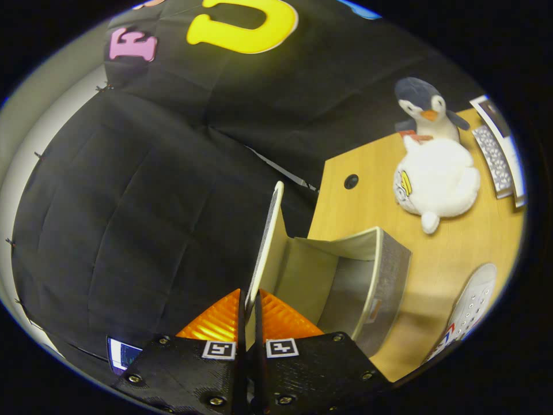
Estimate the distance between the camera and point (130,209). In m, please.
The camera sees point (130,209) at a depth of 0.653 m.
How far are point (209,104) and point (282,155) from each other (m)?
The Euclidean distance from point (209,104) to point (282,155) measures 0.462 m.
Answer this for the image: point (282,155) closer to the camera than point (121,283)? True or false?
False.
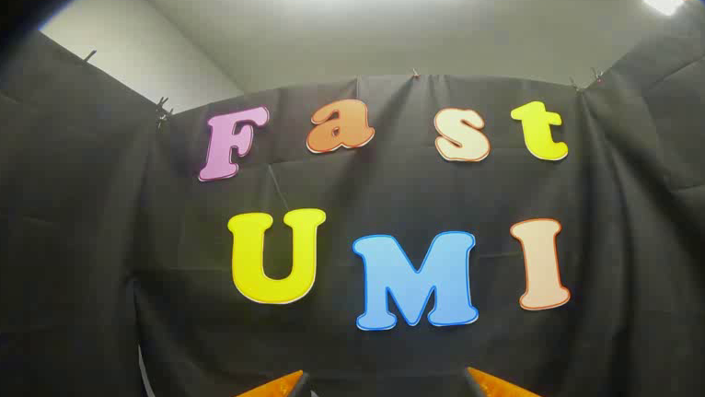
Estimate the distance between the camera and point (357,324). In m, please.
The camera sees point (357,324) at a depth of 0.788 m.
How far are point (641,275) and point (245,197) from each other (m)?
The Euclidean distance from point (641,275) to point (245,197) measures 1.344 m.
Answer this for the image: point (563,143) closer to the camera than point (291,79)? True or false?
True.
